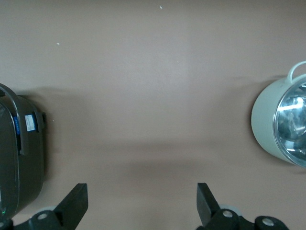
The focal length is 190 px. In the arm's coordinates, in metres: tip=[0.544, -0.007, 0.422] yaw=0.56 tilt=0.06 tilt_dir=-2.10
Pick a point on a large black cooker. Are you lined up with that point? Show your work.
Large black cooker: at (19, 158)
Going straight down, the gripper lands at: (158, 121)
Gap right in the image ~ -0.345 m
Gap up in the image ~ -0.069 m
Image right, in the arm's axes = (cos(yaw), sin(yaw)) = (cos(0.56), sin(0.56)) = (0.847, 0.531)
Image up, in the arm's axes = (-sin(yaw), cos(yaw)) = (-0.531, 0.847)
Move = gap right * image right + gap up * image up = -0.345 * (0.847, 0.531) + (-0.069) * (-0.531, 0.847) = (-0.256, -0.242) m
New position = tip + move = (0.544, -0.007) + (-0.256, -0.242) = (0.288, -0.249) m
Length of the move = sqrt((-0.256)**2 + (-0.242)**2) = 0.352 m
Lined up (within 0.02 m)? 0.352 >= 0.02, so no
